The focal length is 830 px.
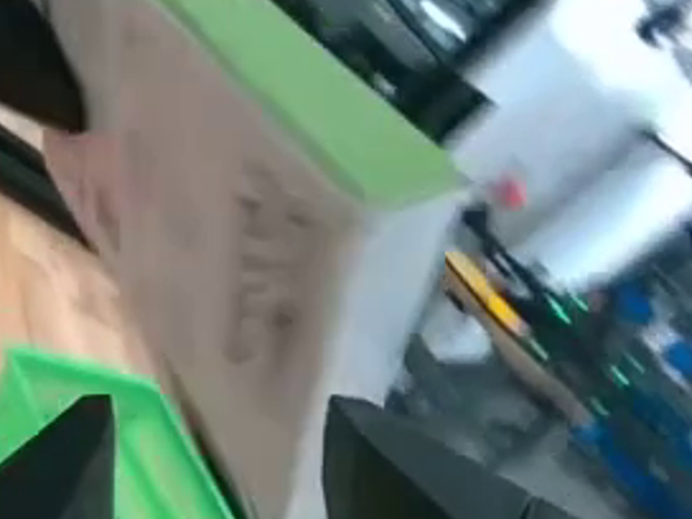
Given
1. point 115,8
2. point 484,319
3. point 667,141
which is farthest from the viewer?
point 667,141

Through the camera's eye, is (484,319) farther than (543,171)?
No

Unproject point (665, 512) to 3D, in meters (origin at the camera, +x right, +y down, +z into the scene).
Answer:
(1.504, 1.235, 4.396)

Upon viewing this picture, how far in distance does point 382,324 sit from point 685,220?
175.90 inches

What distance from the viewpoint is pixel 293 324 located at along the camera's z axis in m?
0.107

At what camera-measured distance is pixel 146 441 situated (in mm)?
421

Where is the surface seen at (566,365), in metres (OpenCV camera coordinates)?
(0.838, 0.422, 3.532)

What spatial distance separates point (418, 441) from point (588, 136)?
4.581 meters

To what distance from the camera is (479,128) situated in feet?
14.553

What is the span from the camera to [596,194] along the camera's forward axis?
4123 mm

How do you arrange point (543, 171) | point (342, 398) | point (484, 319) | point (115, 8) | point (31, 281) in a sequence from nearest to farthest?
point (342, 398)
point (115, 8)
point (31, 281)
point (484, 319)
point (543, 171)

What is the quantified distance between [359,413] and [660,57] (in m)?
4.803

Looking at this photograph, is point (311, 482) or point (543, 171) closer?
point (311, 482)

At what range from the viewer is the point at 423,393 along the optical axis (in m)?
3.392

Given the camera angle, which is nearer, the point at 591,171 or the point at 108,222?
the point at 108,222

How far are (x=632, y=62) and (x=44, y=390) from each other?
459.8cm

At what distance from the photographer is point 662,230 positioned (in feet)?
13.700

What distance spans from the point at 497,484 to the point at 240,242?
0.048m

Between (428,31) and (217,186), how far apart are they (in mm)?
4874

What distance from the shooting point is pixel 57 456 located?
8.0 cm

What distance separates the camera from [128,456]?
1.375ft

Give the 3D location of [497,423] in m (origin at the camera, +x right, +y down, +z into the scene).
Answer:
(0.574, 0.652, 3.467)

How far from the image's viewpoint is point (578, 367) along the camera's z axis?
355.0 centimetres
